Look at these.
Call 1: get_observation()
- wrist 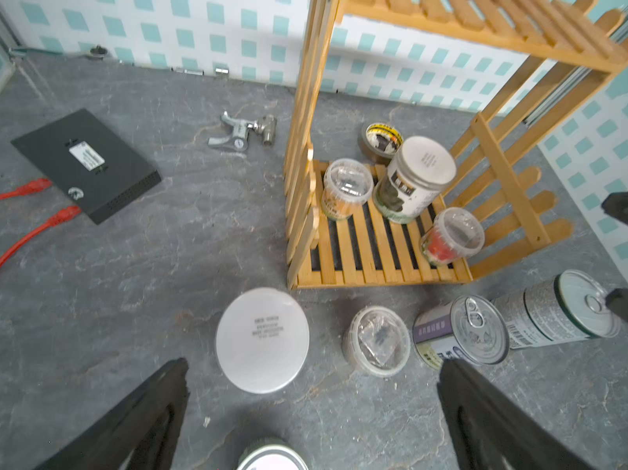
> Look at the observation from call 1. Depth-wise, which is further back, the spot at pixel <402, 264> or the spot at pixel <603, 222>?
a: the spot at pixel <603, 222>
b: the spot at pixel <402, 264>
a
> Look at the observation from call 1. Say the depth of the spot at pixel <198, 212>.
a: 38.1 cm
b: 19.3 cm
a
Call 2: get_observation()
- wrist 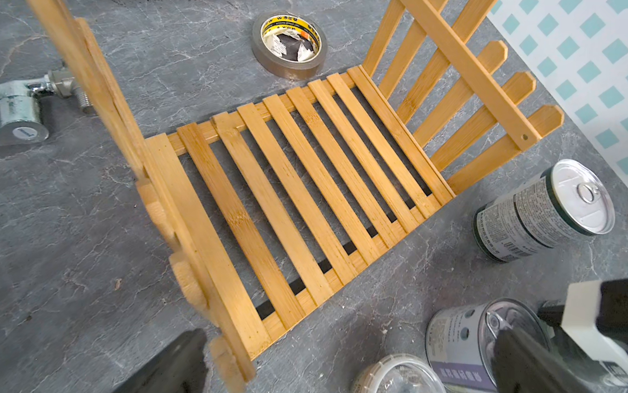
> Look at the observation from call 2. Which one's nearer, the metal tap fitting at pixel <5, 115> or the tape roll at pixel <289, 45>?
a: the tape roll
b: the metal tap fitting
b
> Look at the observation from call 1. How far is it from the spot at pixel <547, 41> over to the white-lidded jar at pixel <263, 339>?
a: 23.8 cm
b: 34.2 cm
b
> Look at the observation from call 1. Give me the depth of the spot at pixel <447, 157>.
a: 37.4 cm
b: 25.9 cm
a
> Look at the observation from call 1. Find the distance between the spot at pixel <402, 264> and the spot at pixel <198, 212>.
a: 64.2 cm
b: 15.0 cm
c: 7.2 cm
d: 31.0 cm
d
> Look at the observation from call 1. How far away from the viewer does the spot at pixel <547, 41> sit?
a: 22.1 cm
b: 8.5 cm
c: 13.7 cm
a
